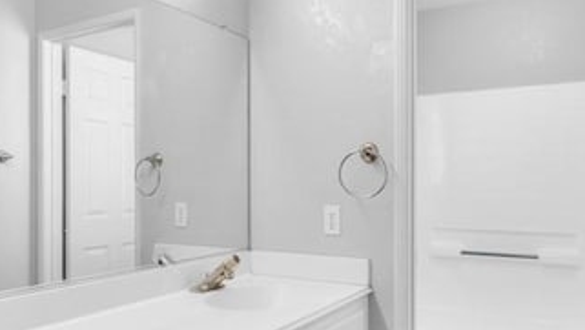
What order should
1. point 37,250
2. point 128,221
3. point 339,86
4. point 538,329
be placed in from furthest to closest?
point 538,329 > point 339,86 > point 128,221 > point 37,250

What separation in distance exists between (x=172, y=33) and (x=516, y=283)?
8.38 ft

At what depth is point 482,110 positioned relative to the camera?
3533mm

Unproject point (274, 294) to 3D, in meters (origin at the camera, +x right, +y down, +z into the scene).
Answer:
(-0.07, 0.49, 2.07)

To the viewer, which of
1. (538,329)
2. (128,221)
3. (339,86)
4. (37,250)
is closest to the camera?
(37,250)

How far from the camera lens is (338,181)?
2197 mm

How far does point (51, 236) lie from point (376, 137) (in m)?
1.20

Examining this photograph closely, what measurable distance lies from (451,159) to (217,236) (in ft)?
6.43

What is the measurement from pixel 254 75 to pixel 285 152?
37 cm

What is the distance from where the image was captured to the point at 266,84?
2390 millimetres

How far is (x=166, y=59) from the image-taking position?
209 centimetres

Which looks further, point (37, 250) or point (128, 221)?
point (128, 221)

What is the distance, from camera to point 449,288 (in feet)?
11.8

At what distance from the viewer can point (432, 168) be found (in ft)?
12.1

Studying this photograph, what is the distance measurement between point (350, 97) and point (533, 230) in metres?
1.81

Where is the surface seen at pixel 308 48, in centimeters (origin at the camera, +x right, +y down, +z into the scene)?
(6, -47, 229)

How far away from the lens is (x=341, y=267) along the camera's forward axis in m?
2.16

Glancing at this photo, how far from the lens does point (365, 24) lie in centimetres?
217

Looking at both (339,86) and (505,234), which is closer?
(339,86)

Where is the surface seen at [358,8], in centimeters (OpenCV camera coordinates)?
(25, -60, 219)

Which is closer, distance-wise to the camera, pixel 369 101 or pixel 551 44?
pixel 369 101

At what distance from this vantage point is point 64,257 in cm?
161

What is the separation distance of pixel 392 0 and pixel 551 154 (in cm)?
176
